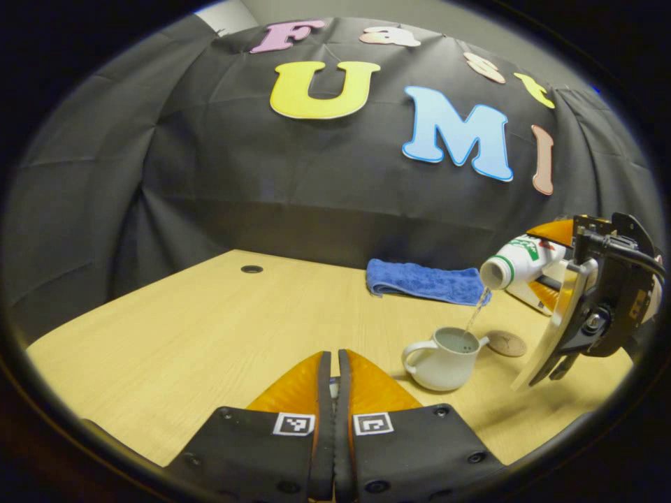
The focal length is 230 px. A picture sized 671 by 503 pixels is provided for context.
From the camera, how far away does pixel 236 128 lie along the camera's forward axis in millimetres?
543

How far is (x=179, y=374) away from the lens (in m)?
0.167

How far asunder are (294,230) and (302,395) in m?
0.617

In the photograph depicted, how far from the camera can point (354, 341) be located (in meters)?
0.307

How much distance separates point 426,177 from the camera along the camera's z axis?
22.97 inches

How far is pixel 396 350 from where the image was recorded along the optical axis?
0.289 metres

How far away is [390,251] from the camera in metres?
0.653

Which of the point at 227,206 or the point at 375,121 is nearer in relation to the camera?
the point at 375,121

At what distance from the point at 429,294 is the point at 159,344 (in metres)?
0.559

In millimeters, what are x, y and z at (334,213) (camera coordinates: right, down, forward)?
(-3, -124, 628)

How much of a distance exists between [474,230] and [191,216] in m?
0.931

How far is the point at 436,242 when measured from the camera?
62.6cm

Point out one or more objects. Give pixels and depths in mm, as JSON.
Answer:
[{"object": "light wood bench", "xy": [198, 327], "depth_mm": 268}]

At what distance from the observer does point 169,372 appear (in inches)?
6.39

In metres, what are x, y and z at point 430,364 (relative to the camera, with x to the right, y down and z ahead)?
(0.108, 0.143, 0.203)

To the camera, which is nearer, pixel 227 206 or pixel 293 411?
pixel 293 411

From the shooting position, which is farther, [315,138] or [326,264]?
[326,264]

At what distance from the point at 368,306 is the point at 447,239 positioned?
1.227 feet
